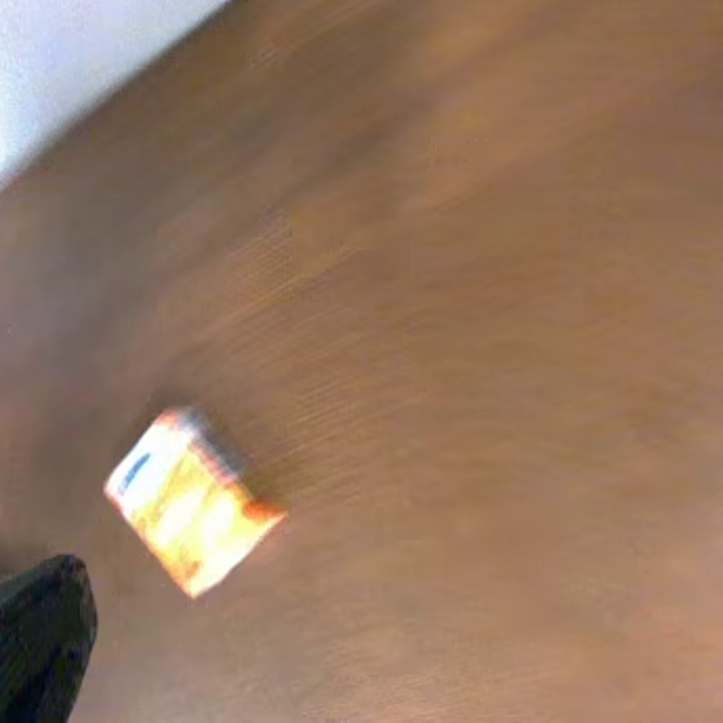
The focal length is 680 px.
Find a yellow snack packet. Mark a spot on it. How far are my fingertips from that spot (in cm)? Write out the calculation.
Where the fingertips would meet: pixel (419, 594), depth ≈ 9.5 cm
Yellow snack packet: pixel (181, 497), depth ≈ 34.3 cm
Ahead = object depth − fingertip depth = 34.3 − 9.5 = 24.8 cm
Right of the fingertips ≈ -12.0 cm
Down from the fingertips ≈ 4.2 cm
Distance = √(ahead² + right² + down²) = √(24.8² + (-12.0)² + 4.2²) = 27.9 cm
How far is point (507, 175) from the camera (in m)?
0.294
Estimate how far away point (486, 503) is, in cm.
29.6
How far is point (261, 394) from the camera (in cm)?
33.7
